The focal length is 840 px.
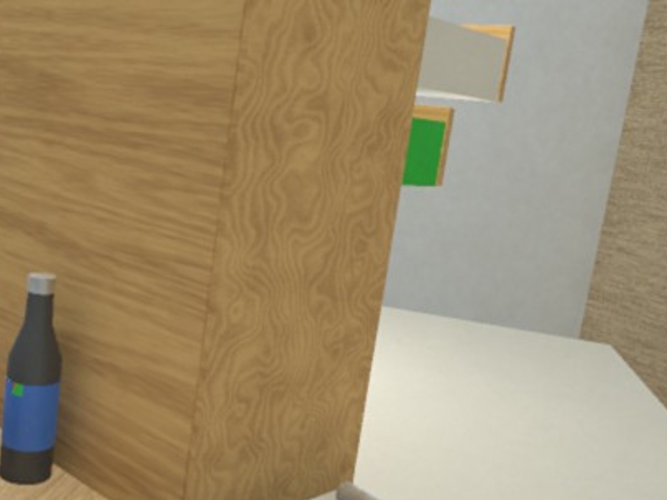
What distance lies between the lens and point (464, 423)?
4.466 ft

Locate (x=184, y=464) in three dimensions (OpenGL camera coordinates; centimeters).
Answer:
(-14.6, -21.1, -81.4)

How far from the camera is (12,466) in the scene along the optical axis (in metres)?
0.88

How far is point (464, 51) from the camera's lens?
1.10m

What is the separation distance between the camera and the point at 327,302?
0.93 metres

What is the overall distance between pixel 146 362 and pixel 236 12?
356 mm

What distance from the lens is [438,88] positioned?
1066 mm

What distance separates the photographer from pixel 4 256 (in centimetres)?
99.8

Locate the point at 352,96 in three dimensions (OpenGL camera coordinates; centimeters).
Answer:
(1.8, 15.9, -89.1)

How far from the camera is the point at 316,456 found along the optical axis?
0.98 meters

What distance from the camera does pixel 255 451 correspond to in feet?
2.90
